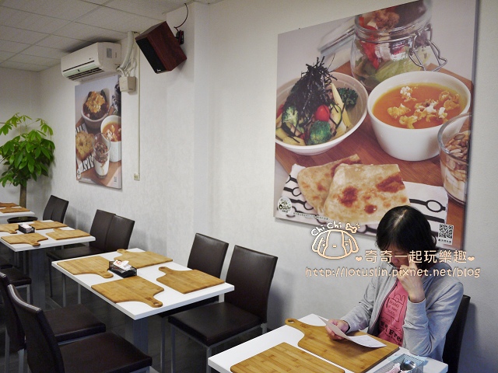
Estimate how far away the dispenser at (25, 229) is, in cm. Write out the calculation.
Endpoints: (18, 229), (34, 229)
Physical span ≈ 15.8 cm
Span in the image = 34 − 18 = 16 px
Focal length ≈ 400 px
Distance from the camera = focal length × physical span ÷ span in the image = 400 × 15.8 ÷ 16 = 395.0 cm
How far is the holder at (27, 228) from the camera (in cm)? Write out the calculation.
Endpoints: (18, 229), (34, 229)
Physical span ≈ 15.8 cm
Span in the image = 34 − 18 = 16 px
Distance from the camera = focal length × physical span ÷ span in the image = 400 × 15.8 ÷ 16 = 395.0 cm
